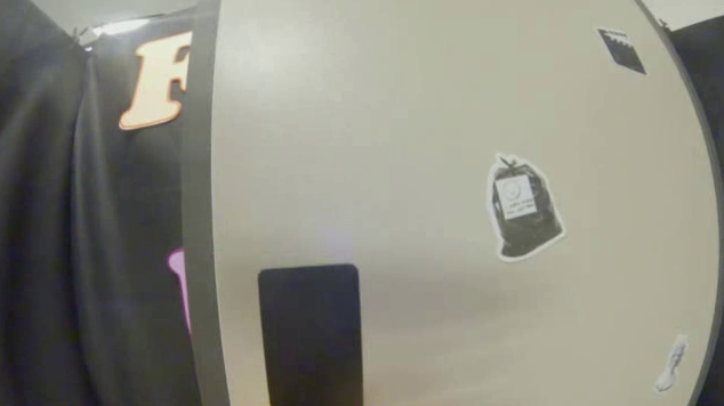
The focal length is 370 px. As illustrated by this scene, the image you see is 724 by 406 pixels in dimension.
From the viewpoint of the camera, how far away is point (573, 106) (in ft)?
0.552

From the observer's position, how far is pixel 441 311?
0.143 meters

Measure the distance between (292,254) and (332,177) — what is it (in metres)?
0.037

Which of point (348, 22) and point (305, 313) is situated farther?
point (348, 22)

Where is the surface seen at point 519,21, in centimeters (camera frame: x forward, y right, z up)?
(17.6, 9.0, 12.3)

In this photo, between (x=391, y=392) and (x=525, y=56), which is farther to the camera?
(x=525, y=56)

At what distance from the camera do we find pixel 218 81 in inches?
5.82

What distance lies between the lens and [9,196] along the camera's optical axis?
19.29 inches

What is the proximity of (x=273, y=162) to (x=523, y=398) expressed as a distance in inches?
6.44

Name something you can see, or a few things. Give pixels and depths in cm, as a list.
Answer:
- dark handle [308, 383]: 9.9 cm

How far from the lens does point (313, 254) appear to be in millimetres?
135

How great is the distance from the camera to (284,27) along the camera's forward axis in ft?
0.510

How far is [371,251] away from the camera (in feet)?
0.463

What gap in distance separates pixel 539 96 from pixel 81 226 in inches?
31.71

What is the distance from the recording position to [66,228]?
612 mm

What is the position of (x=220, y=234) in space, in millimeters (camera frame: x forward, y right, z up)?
(134, -53, -13)

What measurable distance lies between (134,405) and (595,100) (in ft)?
2.859

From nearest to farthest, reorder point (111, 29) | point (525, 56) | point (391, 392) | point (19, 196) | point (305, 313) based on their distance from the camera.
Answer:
point (305, 313)
point (391, 392)
point (525, 56)
point (19, 196)
point (111, 29)
